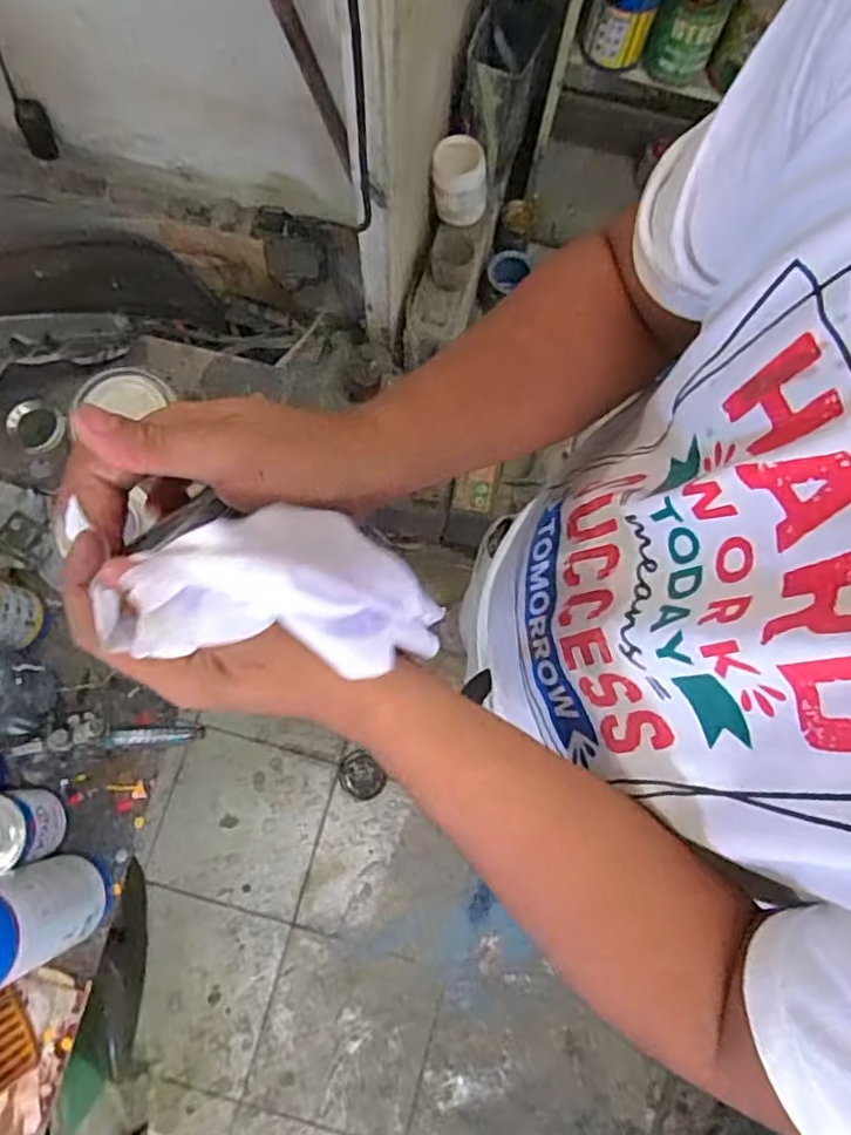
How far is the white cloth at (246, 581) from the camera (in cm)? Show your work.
Opposite edges: (92, 586), (441, 621)
Physical size ≈ 13.4 cm
Apparent size = √((441 − 92)² + (621 − 586)²) = 351 px
Focal length ≈ 700 px
Depth = focal length × physical size / apparent size = 700 × 13.4 / 351 = 26.7 cm
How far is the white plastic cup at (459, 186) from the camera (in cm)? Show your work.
Opposite edges: (457, 134), (461, 228)
Physical size ≈ 18.4 cm
Apparent size = √((461 − 457)² + (228 − 134)²) = 94 px
Depth = focal length × physical size / apparent size = 700 × 18.4 / 94 = 137.0 cm
